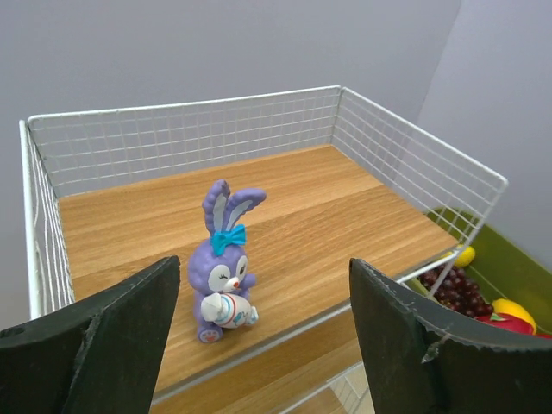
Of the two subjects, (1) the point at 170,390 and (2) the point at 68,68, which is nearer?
(1) the point at 170,390

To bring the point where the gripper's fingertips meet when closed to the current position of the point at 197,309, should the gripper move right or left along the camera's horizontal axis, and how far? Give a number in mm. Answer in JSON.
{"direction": "left", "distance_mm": 39}

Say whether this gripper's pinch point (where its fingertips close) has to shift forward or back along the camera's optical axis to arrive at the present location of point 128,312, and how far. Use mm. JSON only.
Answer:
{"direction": "back", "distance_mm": 52}

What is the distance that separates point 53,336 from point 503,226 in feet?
2.71

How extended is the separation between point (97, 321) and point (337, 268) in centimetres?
19.3

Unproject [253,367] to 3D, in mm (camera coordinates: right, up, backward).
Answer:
(-30, -166, -350)

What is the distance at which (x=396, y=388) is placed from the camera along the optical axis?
0.09m

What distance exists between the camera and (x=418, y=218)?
31.2 centimetres

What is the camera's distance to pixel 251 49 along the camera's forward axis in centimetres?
48.7

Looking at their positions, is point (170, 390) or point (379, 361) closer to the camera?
point (379, 361)

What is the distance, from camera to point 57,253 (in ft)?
0.68

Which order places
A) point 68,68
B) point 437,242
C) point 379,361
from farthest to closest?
point 68,68 → point 437,242 → point 379,361

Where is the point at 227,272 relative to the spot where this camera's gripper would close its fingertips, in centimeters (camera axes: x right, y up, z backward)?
(-2.1, -0.9, -3.4)

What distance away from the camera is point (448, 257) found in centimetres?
29.0

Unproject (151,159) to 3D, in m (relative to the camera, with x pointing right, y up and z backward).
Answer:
(-0.118, 0.046, -0.304)

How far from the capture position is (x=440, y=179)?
0.80 meters

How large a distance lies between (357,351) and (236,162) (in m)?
0.25

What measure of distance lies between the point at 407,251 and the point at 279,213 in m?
0.11

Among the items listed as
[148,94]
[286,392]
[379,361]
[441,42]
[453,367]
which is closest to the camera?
[453,367]

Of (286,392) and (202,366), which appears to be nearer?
(202,366)

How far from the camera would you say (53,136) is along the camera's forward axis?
0.839ft

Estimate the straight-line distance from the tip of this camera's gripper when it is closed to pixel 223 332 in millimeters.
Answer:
76

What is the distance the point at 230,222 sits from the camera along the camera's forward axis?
0.19m

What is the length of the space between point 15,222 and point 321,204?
1.246 feet

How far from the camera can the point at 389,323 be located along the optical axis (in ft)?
0.32

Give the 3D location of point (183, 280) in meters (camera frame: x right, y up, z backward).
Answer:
(-0.067, -0.048, -0.228)

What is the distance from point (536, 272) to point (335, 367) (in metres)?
0.53
